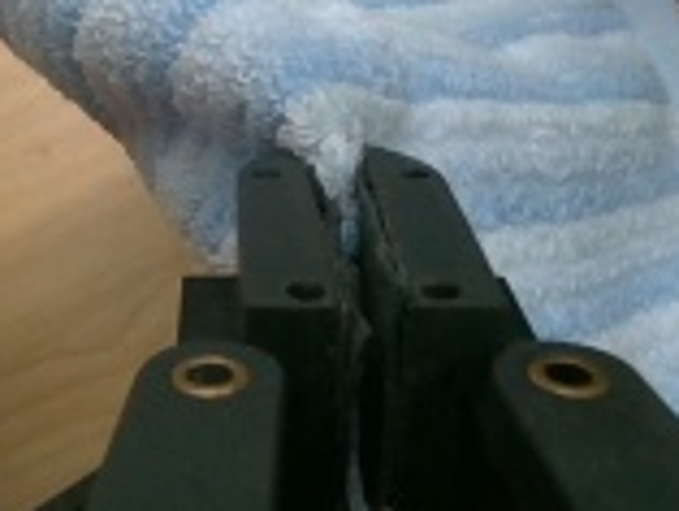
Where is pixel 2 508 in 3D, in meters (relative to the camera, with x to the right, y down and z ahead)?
(-0.096, 0.072, 0.265)

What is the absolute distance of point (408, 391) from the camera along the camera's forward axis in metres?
0.083

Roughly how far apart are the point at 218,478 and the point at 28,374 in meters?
0.253

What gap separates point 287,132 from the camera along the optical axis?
11.9 cm

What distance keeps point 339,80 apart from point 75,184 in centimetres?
25.0

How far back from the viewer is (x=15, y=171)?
356 mm

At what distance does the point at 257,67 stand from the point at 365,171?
0.022 m

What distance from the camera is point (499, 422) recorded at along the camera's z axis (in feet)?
0.237

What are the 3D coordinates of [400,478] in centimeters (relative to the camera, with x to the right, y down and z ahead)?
(0.5, 1.9, 8.5)

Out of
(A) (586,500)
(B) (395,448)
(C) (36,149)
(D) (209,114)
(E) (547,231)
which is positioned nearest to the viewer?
(A) (586,500)

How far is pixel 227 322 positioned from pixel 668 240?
10.8 cm

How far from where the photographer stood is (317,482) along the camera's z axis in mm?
84

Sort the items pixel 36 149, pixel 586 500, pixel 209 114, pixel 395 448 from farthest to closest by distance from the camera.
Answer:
pixel 36 149 → pixel 209 114 → pixel 395 448 → pixel 586 500

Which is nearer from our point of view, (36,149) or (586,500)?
(586,500)

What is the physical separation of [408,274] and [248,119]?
0.046 metres

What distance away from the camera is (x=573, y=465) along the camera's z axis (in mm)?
64

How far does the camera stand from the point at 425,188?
0.332ft

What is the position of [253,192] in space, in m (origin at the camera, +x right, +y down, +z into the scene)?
(-0.010, -0.007, 0.101)

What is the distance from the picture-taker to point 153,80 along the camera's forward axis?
129 millimetres

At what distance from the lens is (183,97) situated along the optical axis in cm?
12.8

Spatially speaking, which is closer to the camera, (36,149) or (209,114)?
(209,114)

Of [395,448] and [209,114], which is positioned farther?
[209,114]
